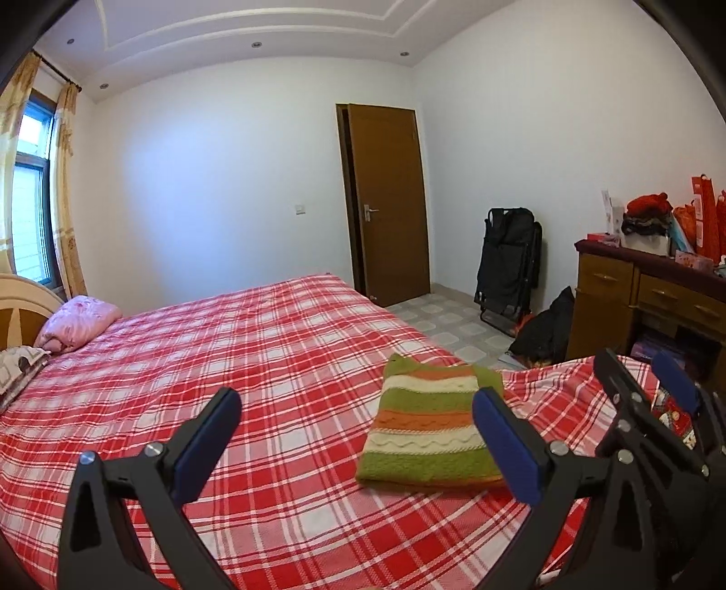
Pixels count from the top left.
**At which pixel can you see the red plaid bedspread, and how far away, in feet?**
254,363, 2.2 feet

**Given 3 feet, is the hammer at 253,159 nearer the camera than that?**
This image doesn't seem to have a hammer in it.

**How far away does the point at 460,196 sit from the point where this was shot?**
7.7 feet.

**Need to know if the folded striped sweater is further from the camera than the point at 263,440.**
No.

